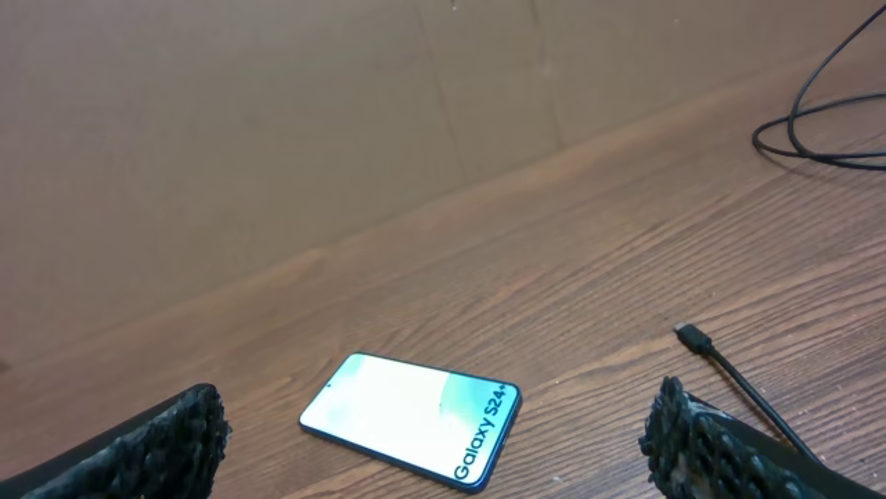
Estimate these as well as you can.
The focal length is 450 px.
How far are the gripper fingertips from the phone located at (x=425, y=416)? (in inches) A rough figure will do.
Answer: It's 9 inches.
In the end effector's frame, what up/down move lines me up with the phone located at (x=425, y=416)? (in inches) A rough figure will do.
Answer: It's 6 inches down.
